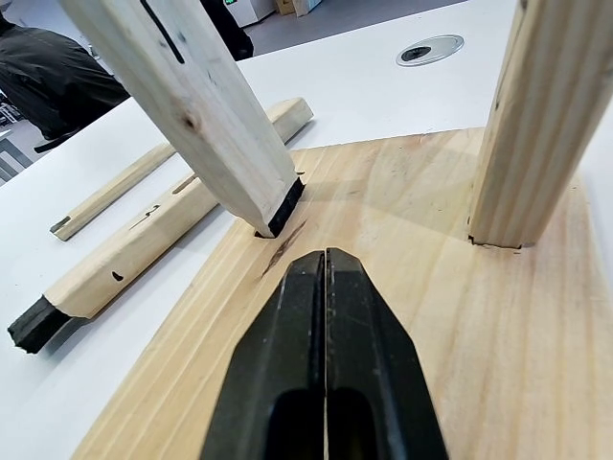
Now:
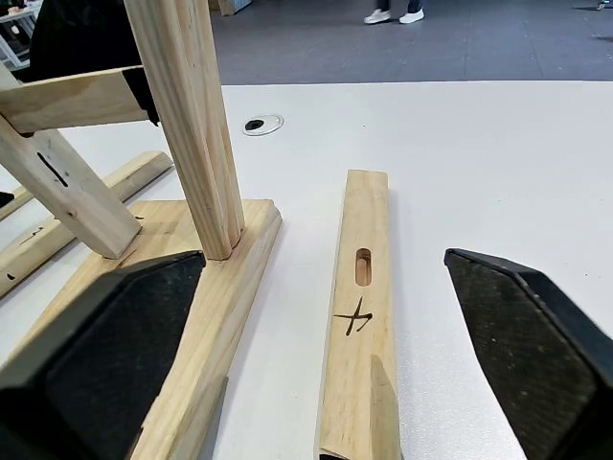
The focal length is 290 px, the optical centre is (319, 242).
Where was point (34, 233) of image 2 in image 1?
[147, 213]
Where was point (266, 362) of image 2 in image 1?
out of view
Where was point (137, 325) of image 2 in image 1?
on the gripper
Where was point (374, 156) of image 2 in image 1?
out of view
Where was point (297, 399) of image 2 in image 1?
out of view
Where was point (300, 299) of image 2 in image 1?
out of view
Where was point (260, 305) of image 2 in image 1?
out of view
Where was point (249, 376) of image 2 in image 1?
out of view
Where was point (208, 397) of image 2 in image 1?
out of view
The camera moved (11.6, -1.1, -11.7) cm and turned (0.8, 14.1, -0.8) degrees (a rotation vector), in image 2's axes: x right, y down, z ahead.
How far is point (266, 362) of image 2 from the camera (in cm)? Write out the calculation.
Match in image 1: out of view, so can't triangulate
Depth by eye: about 18.1 cm
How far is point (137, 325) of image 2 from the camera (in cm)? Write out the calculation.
Match in image 1: it moves with the camera, so can't triangulate
Depth by eye: about 6.8 cm
